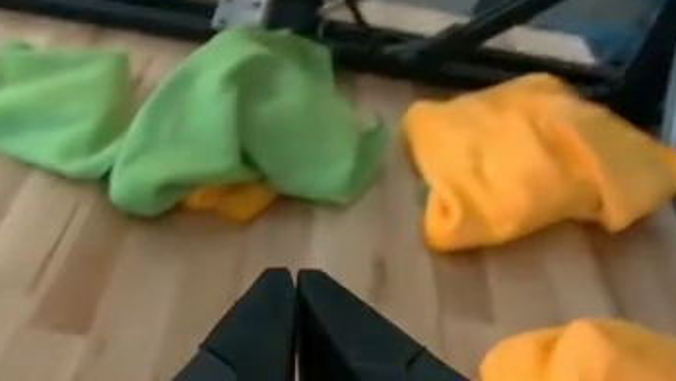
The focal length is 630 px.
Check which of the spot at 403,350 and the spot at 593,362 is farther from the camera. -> the spot at 593,362
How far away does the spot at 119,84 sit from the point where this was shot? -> 52.7 cm
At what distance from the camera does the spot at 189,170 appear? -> 44.7 cm
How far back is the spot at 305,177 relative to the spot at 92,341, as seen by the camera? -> 12.4 cm
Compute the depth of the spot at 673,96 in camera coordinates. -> 64.4 cm
